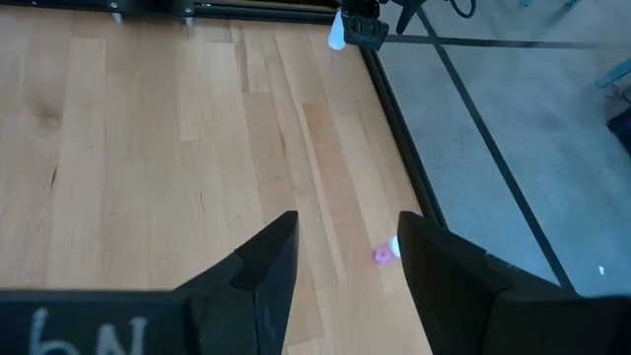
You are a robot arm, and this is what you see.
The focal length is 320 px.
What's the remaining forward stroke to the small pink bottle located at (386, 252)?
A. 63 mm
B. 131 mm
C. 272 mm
C.
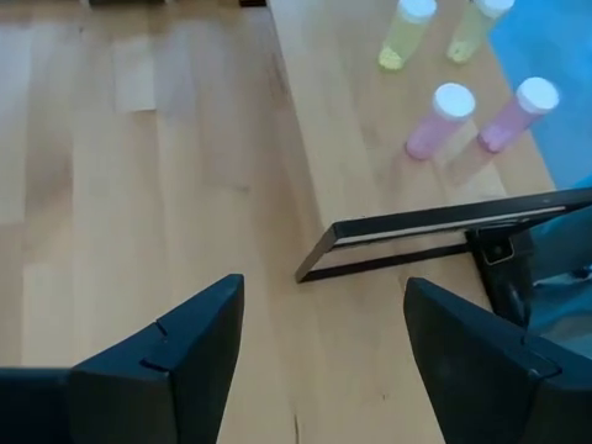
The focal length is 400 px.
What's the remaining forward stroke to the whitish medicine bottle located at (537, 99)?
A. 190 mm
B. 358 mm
A.
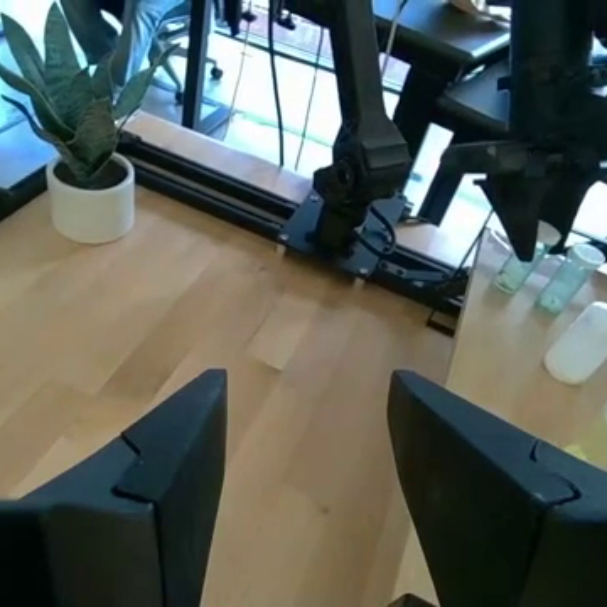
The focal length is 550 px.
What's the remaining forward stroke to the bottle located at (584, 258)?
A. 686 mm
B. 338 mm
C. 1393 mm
B.
